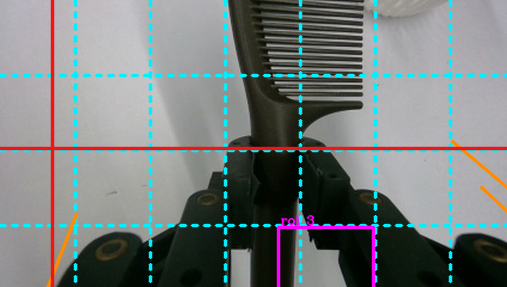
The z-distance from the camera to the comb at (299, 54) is 8.9 centimetres.
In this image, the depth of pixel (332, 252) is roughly 17.4 centimetres.
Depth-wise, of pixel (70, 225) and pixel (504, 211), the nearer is pixel (70, 225).
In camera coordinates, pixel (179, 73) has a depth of 16.5 centimetres.
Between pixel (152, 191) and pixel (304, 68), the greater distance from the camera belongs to pixel (152, 191).
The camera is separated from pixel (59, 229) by 14.9 centimetres.
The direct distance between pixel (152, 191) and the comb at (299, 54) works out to 12.0 centimetres.
